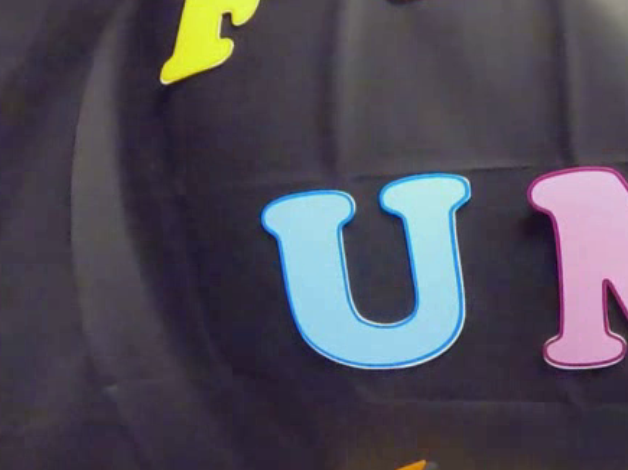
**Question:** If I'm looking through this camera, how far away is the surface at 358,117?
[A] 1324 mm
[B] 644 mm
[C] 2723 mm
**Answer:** [B]

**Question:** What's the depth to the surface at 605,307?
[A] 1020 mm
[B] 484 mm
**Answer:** [B]

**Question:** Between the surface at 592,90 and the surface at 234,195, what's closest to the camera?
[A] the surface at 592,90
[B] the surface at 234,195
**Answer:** [A]

